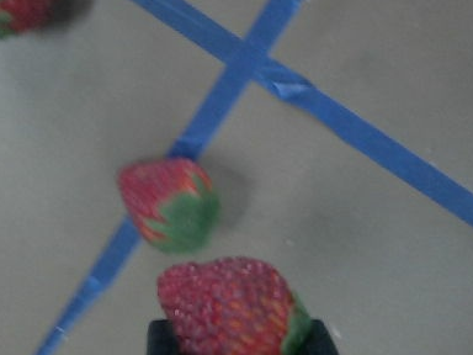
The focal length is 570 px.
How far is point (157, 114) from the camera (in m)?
0.203
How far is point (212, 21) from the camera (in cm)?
19.4
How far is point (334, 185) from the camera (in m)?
0.208
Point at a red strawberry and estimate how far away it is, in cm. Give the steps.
Position in the image: (239, 323)
Edge pixels: (180, 348), (299, 302)
Size in pixels = sqrt((299 - 180)^2 + (348 - 302)^2) = 128 px
Real size ≈ 3.2 cm
Distance from the camera = focal length * real size / size in pixels = 570 * 3.2 / 128 = 14.2 cm
